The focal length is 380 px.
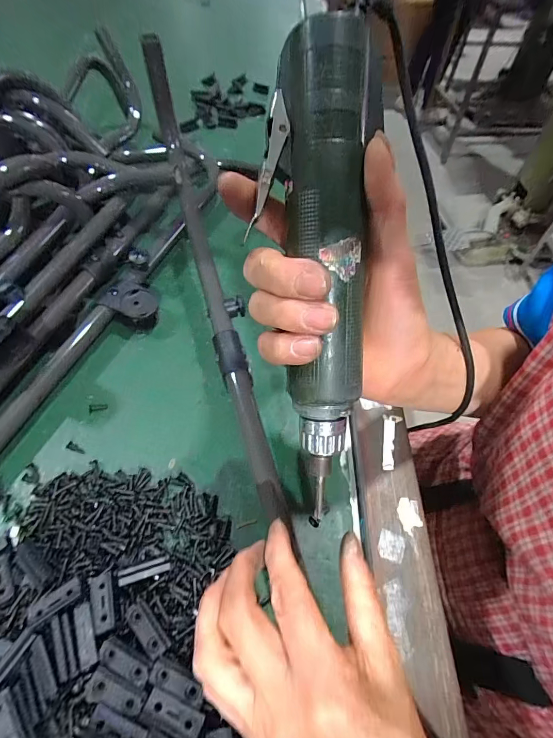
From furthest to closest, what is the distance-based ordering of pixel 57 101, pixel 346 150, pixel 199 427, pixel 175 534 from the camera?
pixel 57 101, pixel 199 427, pixel 175 534, pixel 346 150

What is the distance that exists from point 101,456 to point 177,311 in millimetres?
180

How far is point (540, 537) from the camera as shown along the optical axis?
0.24m

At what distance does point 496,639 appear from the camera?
0.32m

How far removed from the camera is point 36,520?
0.971 feet

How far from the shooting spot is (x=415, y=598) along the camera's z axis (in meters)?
0.27

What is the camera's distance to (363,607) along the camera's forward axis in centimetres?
19.7

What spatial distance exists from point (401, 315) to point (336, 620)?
0.21 meters

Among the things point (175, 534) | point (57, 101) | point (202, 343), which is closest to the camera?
point (175, 534)

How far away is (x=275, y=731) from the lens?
0.17m

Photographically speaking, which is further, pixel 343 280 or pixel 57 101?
pixel 57 101

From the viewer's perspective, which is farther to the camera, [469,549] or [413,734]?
[469,549]

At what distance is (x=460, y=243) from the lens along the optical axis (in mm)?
1799

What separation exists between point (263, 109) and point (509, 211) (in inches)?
64.12

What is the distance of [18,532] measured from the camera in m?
0.29

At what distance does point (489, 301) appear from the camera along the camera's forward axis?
5.748ft

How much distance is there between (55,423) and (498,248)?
2.05 metres

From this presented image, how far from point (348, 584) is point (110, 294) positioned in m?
0.35

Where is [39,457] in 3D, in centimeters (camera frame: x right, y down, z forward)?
(-20.6, 7.7, 32.9)

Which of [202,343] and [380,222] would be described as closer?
[380,222]

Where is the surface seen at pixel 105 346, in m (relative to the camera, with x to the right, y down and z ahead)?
(-0.182, -0.024, 0.402)

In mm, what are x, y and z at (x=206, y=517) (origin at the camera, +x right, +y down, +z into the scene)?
(-56, 118, 300)

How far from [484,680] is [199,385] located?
1.191ft
